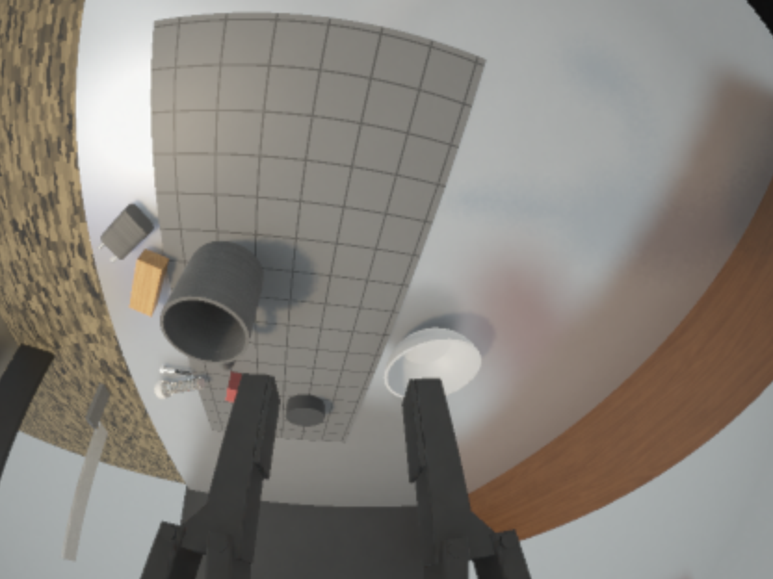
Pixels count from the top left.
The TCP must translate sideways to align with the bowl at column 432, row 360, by 0.104 m right.
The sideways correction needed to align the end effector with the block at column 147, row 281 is 0.184 m left.
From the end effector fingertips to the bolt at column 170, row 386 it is 0.364 m.
